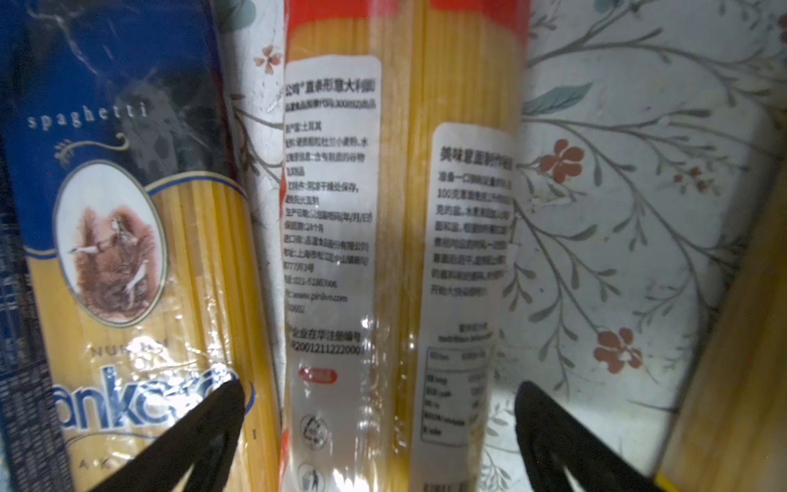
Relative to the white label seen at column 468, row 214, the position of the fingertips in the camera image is lower.
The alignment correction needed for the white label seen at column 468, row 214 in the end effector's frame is 2.8 cm right and 5.6 cm up.
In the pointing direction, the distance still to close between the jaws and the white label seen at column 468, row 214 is 1.6 cm.
